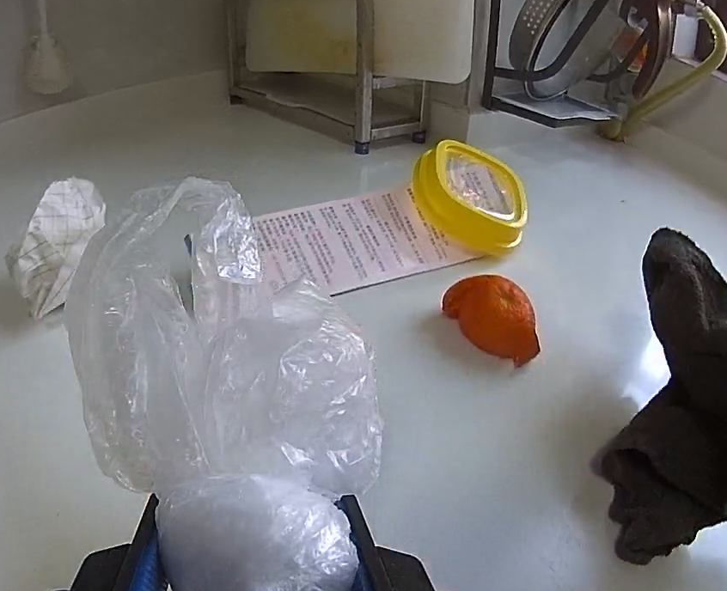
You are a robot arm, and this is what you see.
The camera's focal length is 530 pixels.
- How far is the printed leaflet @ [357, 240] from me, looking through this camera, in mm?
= 281
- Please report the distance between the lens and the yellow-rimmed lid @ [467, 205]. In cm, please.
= 28.3
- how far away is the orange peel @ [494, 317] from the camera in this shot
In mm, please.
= 230
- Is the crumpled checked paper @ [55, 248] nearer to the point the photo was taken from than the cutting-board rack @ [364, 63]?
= Yes.
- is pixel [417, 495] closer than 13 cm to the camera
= No.
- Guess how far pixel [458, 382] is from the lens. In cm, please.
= 22.0
